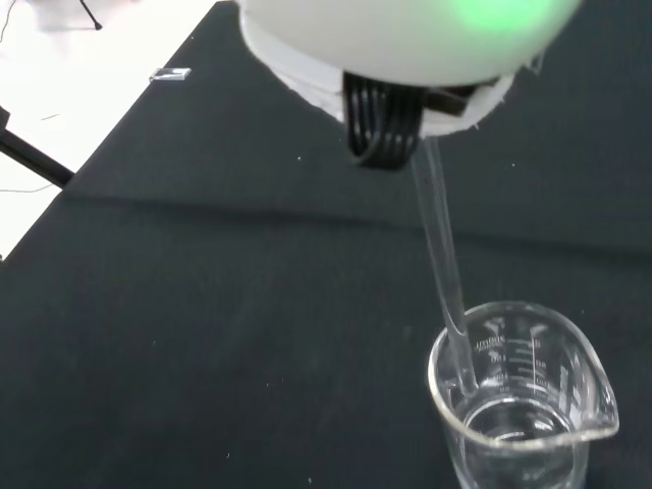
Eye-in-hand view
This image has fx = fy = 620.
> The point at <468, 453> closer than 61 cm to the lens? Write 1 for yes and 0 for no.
1
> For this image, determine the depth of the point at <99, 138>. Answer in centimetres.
Around 210 cm
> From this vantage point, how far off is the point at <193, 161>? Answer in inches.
Around 22 in
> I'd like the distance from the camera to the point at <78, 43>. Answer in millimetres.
Around 2616 mm
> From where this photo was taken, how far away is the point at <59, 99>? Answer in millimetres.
Around 2346 mm
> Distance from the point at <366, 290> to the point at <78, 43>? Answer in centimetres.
Around 259 cm
